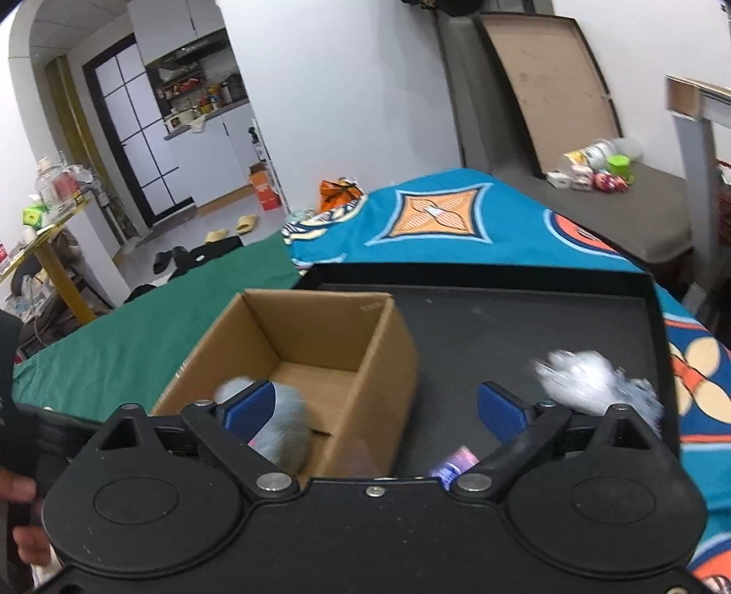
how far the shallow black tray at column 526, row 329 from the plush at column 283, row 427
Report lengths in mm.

The estimated distance from the plush at column 283, row 427 to the shallow black tray at column 526, row 329 is 236 mm.

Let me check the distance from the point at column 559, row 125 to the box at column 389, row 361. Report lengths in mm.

Between the point at column 559, row 125 and the box at column 389, row 361, the distance is 735 mm.

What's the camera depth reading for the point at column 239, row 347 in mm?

The point at column 239, row 347 has a depth from the camera of 306 mm.

